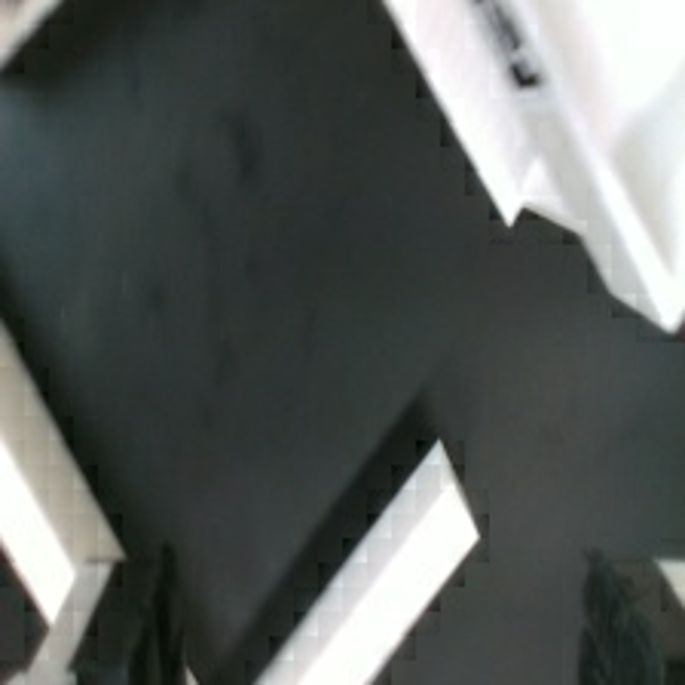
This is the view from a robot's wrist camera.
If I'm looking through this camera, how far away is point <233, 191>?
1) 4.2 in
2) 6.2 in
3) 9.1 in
3) 9.1 in
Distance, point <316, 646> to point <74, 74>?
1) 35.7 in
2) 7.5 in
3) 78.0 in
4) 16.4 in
2) 7.5 in
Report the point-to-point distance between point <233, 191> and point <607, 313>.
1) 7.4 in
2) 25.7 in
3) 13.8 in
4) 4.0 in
1) 7.4 in
